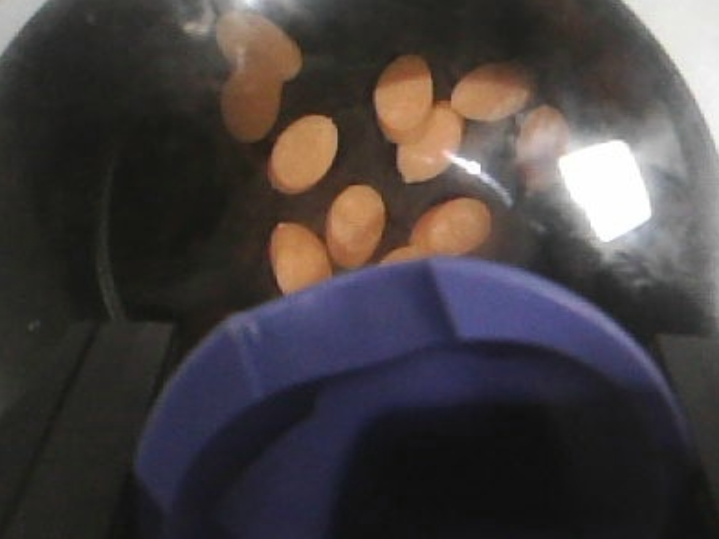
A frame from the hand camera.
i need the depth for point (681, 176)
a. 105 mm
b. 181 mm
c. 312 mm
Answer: b. 181 mm
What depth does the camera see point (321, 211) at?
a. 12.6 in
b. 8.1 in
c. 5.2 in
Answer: b. 8.1 in
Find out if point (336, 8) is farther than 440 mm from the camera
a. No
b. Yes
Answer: a. No
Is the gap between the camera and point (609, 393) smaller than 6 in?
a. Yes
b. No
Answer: a. Yes
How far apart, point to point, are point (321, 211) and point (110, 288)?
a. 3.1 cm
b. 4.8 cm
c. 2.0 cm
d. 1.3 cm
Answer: b. 4.8 cm
